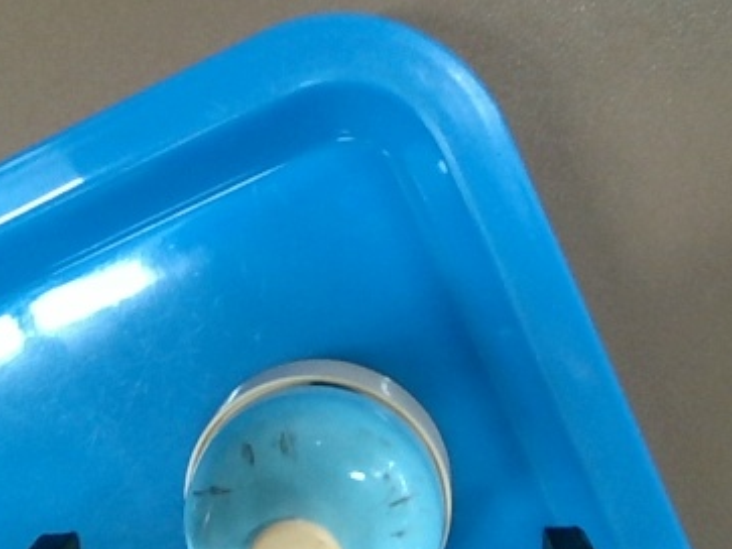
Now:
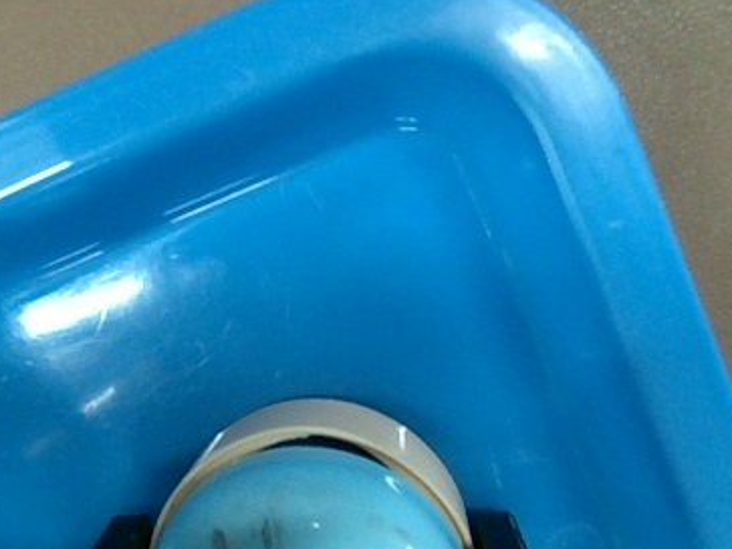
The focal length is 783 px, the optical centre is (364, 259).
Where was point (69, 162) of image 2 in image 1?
[82, 178]
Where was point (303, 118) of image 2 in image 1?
[266, 135]
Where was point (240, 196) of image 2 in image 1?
[222, 197]
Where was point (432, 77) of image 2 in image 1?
[362, 102]
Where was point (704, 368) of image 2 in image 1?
[573, 315]
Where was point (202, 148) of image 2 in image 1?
[189, 162]
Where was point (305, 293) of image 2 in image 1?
[276, 272]
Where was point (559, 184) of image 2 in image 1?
[457, 181]
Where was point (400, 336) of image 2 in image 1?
[353, 303]
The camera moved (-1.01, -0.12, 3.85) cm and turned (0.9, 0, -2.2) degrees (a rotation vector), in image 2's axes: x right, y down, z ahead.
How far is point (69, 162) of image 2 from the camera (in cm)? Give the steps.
In image 1: (82, 178)
Lens distortion: small
Corrected for the turn = (82, 178) rotated by (-0.9, 0, 2.2) degrees = (86, 180)
Disparity in y = 180 − 162 = 18 px
Pixels from centre = 180 − 259 = -79 px
Depth = (focal length × move down − pixels from centre × move ahead) ÷ disparity = (783 × (-0.12) − (-79) × 3.85) ÷ 18 = (-93.96 − (-304.15)) ÷ 18 = 210.19 ÷ 18 = 11.7 cm
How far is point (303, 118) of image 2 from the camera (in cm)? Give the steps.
In image 1: (266, 135)
Lens distortion: small
Corrected for the turn = (266, 135) rotated by (-0.9, 0, 2.2) degrees = (271, 144)
Disparity in x = 271 − 303 = -32 px
Pixels from centre = 271 − 364 = -93 px
Depth = (focal length × move right − pixels from centre × move ahead) ÷ disparity = (783 × (-1.01) − (-93) × 3.85) ÷ (-32) = (-790.83 − (-358.05)) ÷ (-32) = -432.78 ÷ (-32) = 13.5 cm
